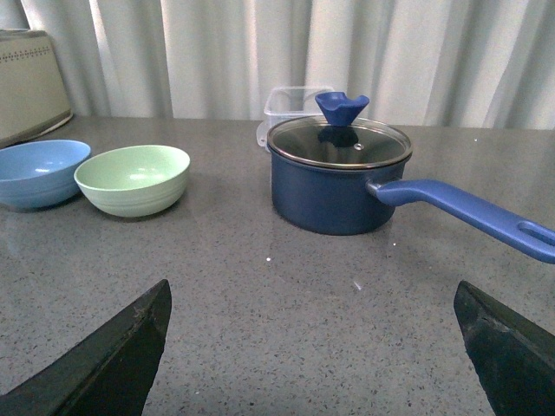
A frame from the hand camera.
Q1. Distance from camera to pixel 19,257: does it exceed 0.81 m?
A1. no

